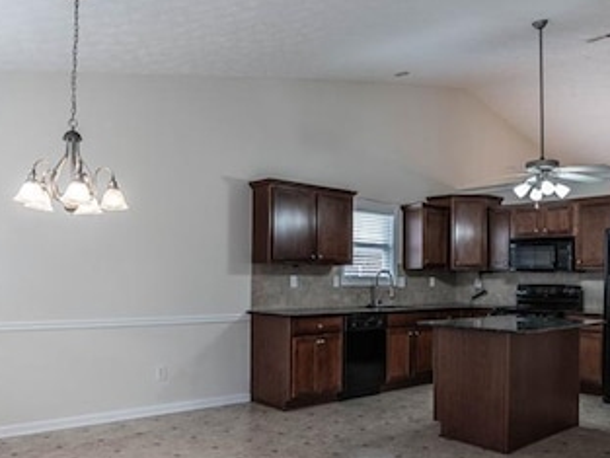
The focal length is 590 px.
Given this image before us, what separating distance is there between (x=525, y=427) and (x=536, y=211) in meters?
3.48

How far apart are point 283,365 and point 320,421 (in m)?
0.64

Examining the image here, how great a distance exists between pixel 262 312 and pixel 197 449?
174 cm

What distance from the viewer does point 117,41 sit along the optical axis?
4206 millimetres

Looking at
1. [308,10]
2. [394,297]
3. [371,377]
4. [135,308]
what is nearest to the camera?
[308,10]

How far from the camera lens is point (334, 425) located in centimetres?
488

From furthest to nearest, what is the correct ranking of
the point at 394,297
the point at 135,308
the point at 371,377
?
the point at 394,297 → the point at 371,377 → the point at 135,308

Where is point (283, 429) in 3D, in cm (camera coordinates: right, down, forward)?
(-18, 164, 471)

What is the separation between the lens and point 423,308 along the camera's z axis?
21.9 feet

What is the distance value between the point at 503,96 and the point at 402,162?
1.81 meters

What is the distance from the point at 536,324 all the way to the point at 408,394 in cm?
186

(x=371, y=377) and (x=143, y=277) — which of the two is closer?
(x=143, y=277)

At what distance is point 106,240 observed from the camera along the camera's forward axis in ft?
16.0

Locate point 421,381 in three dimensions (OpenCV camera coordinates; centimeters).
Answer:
(131, 173, 668)

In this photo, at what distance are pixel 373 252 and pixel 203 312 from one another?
2419 millimetres

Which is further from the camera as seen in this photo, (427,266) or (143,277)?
(427,266)

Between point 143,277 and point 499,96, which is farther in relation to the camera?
point 499,96

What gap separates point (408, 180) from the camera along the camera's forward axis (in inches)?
290

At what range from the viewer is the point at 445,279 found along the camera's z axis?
787cm

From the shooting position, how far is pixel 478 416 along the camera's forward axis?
172 inches

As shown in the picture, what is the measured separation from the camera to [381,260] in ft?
23.3

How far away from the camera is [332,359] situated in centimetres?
568

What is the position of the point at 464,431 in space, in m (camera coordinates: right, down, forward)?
(1.19, 1.53, 4.45)
